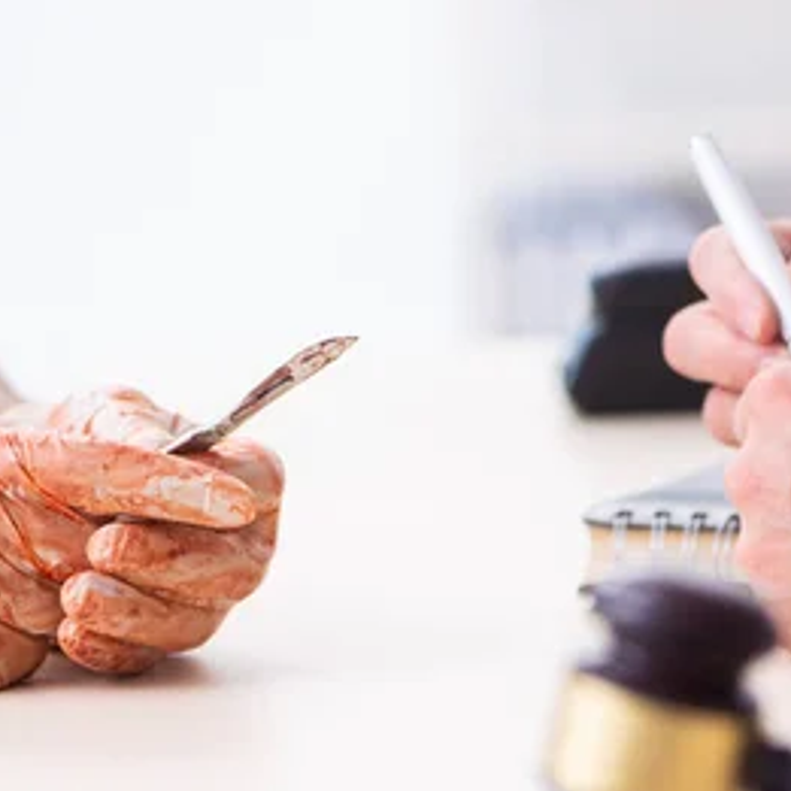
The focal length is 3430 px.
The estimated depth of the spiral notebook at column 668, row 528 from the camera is 1.19 meters.
